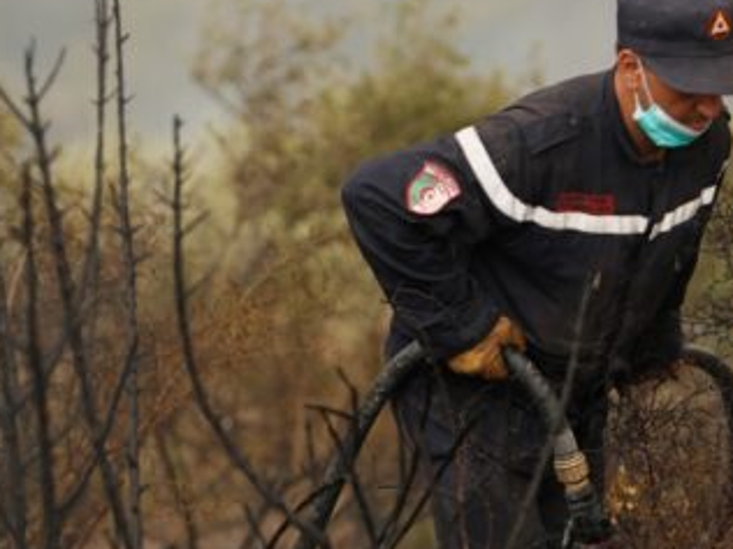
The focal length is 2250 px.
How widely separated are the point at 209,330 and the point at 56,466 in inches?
25.8

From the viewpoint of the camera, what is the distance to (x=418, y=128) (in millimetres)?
10543

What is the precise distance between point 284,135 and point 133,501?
652cm

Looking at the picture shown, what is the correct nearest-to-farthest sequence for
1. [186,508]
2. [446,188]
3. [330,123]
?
[446,188], [186,508], [330,123]

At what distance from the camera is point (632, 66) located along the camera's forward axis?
475 cm

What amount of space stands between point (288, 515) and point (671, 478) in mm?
2292

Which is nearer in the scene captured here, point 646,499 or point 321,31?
point 646,499

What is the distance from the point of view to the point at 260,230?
996cm

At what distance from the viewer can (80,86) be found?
113 feet

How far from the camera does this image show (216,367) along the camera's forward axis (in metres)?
6.90

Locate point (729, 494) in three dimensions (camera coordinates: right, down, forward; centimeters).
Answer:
(75, 46, 474)

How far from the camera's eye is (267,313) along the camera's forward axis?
7505 mm

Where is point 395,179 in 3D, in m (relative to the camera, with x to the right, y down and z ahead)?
(0.06, -0.20, 4.74)

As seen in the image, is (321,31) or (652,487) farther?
(321,31)

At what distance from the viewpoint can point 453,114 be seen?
1061 cm

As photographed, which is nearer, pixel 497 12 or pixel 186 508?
pixel 186 508

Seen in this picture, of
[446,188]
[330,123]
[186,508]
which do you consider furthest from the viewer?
[330,123]

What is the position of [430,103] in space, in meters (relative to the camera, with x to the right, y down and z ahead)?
(0.30, -0.80, 10.58)

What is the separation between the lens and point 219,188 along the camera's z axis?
1041 cm

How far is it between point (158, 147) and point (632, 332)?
13643mm

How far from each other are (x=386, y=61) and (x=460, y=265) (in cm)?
594

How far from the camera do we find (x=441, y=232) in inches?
186

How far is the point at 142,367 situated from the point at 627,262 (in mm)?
2401
